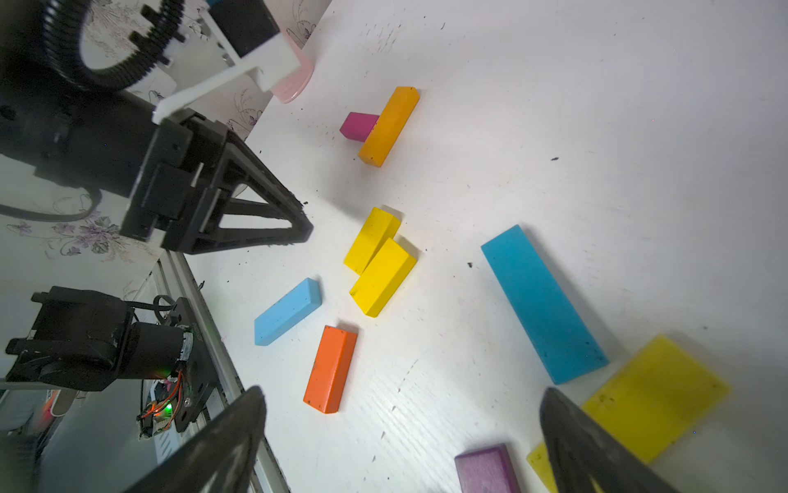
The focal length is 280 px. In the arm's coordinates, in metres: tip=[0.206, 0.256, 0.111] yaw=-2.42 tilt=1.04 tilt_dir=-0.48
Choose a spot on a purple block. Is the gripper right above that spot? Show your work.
Purple block: at (485, 471)
Where the gripper would land: (483, 400)
Gap right in the picture ≈ 0.000 m
Gap up in the picture ≈ -0.032 m
Picture right, in the arm's axes = (cos(yaw), sin(yaw)) = (cos(-2.42), sin(-2.42)) = (-0.751, -0.661)
Picture up, in the arm's axes = (-sin(yaw), cos(yaw)) = (0.661, -0.751)
Move = gap right * picture right + gap up * picture up = 0.000 * (-0.751, -0.661) + (-0.032) * (0.661, -0.751) = (-0.021, 0.024) m
New position = tip + move = (0.206, 0.256) + (-0.021, 0.024) = (0.185, 0.280) m
Length of the move = sqrt((-0.021)^2 + 0.024^2) = 0.032 m
Lined up (within 0.02 m)? 0.032 >= 0.02, so no
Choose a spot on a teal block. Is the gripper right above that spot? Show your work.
Teal block: at (570, 353)
Where the gripper would land: (483, 400)
Gap right in the picture ≈ 0.054 m
Gap up in the picture ≈ 0.022 m
Picture right, in the arm's axes = (cos(yaw), sin(yaw)) = (cos(-2.42), sin(-2.42)) = (-0.751, -0.661)
Picture up, in the arm's axes = (-sin(yaw), cos(yaw)) = (0.661, -0.751)
Move = gap right * picture right + gap up * picture up = 0.054 * (-0.751, -0.661) + 0.022 * (0.661, -0.751) = (-0.026, -0.052) m
New position = tip + move = (0.206, 0.256) + (-0.026, -0.052) = (0.180, 0.204) m
Length of the move = sqrt((-0.026)^2 + (-0.052)^2) = 0.058 m
Lined up (within 0.02 m)? 0.058 >= 0.02, so no
